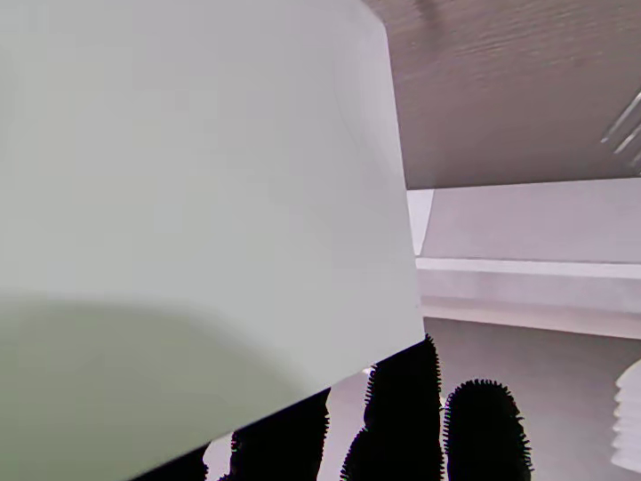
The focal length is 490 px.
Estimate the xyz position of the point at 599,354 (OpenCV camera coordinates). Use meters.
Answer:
(0.159, 0.067, 0.311)

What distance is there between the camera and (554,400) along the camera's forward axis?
1.022 ft

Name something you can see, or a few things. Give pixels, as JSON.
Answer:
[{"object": "holder", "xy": [33, 188]}]

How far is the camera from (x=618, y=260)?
329 mm

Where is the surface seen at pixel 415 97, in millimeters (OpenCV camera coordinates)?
(47, -73, 266)

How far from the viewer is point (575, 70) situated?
233 mm

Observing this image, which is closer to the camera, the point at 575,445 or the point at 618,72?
the point at 618,72

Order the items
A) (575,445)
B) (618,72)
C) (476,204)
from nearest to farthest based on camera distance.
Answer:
(618,72) → (575,445) → (476,204)

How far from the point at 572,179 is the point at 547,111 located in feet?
0.34

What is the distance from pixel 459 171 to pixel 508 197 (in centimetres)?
4.3

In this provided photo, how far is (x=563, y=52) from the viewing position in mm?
220

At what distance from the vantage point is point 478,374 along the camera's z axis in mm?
335

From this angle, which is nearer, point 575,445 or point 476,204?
point 575,445

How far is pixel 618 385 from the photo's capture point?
301mm

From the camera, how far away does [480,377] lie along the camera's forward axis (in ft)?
1.09

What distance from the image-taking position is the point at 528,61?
0.23 m

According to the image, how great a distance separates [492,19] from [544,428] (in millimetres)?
230

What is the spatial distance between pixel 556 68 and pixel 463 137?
0.08 metres
